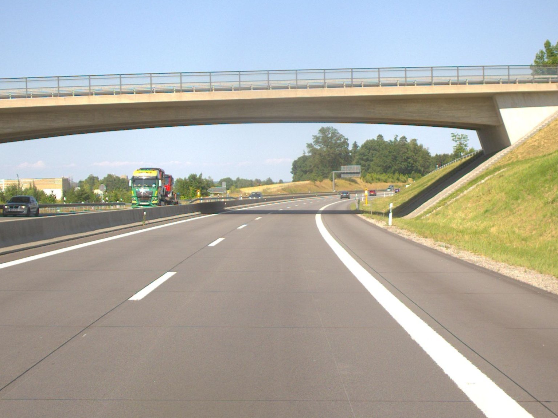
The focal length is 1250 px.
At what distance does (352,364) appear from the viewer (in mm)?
11036

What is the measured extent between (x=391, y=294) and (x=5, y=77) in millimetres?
61566

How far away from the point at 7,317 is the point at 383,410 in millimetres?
7250

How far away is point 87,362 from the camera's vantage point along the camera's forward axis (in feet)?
36.2

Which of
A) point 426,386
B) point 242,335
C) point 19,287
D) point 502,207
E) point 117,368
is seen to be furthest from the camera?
point 502,207

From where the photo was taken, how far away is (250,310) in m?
15.7

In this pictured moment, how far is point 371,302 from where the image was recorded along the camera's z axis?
17.3 m

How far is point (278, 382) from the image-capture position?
9987 mm

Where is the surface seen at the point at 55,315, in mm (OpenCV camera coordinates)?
(-2694, 1274, 15036)

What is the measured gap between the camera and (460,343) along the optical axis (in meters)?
12.7

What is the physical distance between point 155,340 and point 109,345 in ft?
2.03

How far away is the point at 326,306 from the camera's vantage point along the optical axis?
54.1 feet

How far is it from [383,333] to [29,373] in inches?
177

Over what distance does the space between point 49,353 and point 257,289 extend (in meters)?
7.84

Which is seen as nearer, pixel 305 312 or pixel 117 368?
pixel 117 368

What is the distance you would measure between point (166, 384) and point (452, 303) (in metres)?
7.94

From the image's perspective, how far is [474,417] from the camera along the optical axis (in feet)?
28.3

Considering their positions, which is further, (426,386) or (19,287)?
(19,287)

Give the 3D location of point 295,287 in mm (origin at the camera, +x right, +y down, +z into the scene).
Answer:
(266, 1237, 19699)

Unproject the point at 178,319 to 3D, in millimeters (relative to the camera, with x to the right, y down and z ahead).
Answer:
(-1191, 1298, 14750)

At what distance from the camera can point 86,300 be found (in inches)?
666

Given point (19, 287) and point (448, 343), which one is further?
point (19, 287)

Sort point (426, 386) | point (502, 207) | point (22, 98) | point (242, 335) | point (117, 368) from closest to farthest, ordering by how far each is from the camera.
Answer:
point (426, 386)
point (117, 368)
point (242, 335)
point (502, 207)
point (22, 98)
